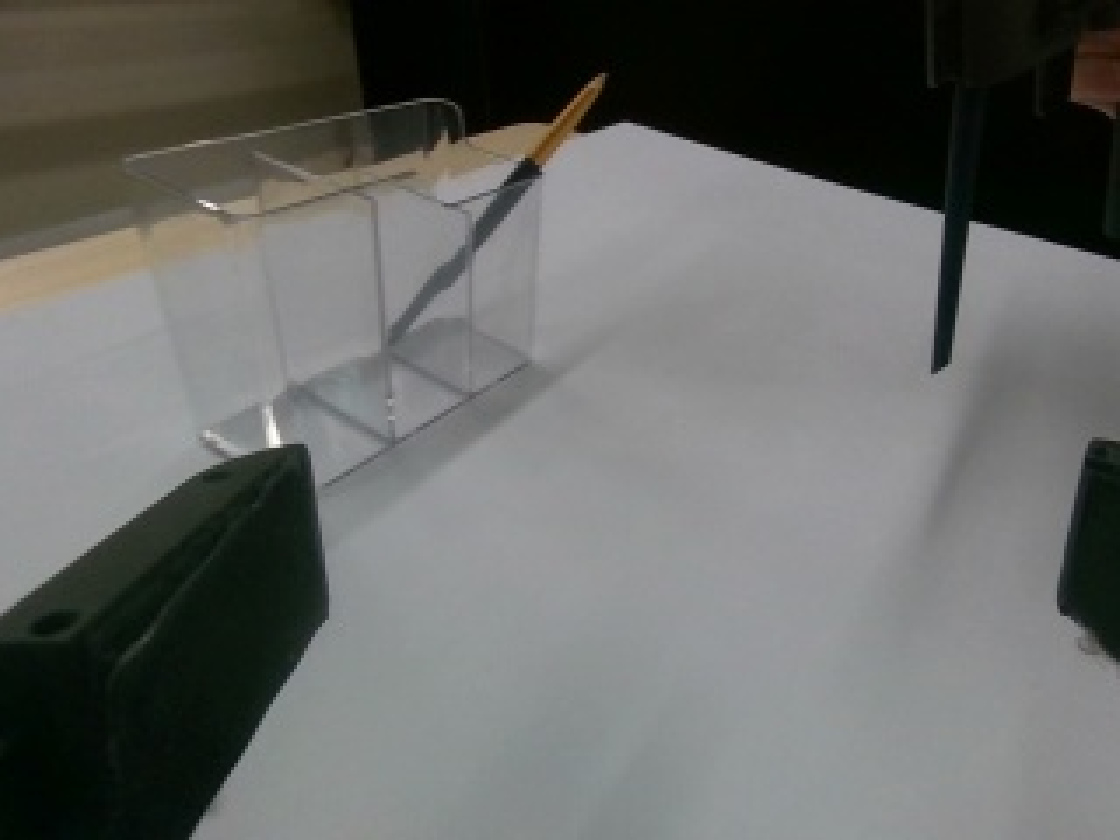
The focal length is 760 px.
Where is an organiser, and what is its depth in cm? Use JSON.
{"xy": [341, 229], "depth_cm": 21.9}
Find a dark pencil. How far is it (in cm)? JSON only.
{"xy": [572, 113], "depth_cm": 27.2}
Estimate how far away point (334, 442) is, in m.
0.253
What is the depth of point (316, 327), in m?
0.226
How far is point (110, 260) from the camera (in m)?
0.408
